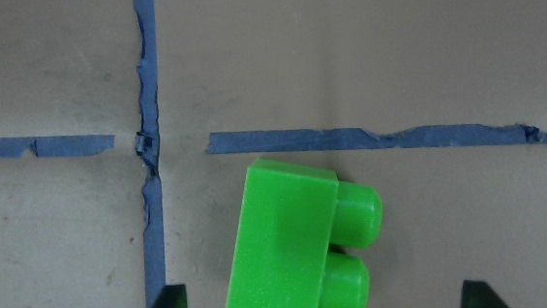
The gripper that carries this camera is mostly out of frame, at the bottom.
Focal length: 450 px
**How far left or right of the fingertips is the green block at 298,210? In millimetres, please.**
Close to 8 millimeters to the left.

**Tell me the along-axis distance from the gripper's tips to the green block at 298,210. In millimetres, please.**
That'd be 23 millimeters.

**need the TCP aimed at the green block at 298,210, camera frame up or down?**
Head up to aim at the green block at 298,210.

